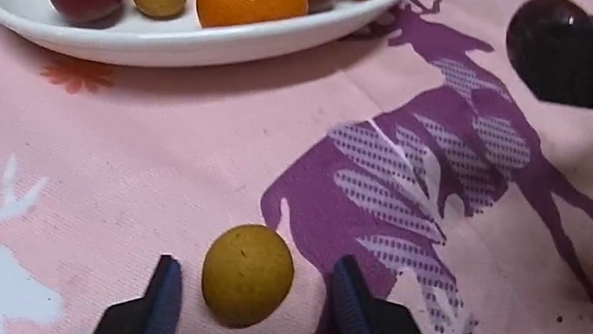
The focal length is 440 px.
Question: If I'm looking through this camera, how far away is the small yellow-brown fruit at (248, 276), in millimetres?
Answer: Somewhere near 109 millimetres.

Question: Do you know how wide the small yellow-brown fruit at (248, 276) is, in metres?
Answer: I'd put it at 0.027 metres.

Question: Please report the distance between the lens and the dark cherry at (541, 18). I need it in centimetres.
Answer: It's about 8.0 centimetres away.

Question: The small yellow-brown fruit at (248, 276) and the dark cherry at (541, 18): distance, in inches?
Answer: They're about 3.8 inches apart.

